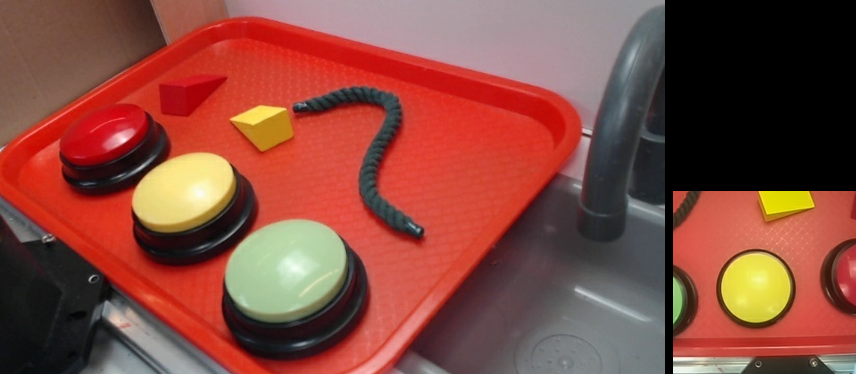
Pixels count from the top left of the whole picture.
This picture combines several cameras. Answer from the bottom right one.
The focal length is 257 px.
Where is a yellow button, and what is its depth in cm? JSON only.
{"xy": [756, 287], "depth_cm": 25.8}
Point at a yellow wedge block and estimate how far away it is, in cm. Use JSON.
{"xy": [786, 201], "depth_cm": 28.6}
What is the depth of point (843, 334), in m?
0.292
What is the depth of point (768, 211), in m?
0.278
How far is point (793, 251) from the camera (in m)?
0.297
